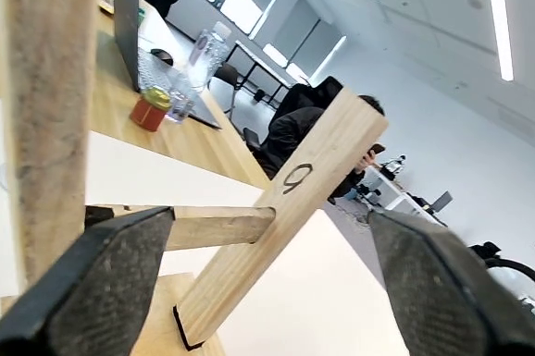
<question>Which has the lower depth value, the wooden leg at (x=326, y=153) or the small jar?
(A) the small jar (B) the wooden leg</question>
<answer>B</answer>
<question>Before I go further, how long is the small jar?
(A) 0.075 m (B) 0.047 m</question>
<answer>A</answer>
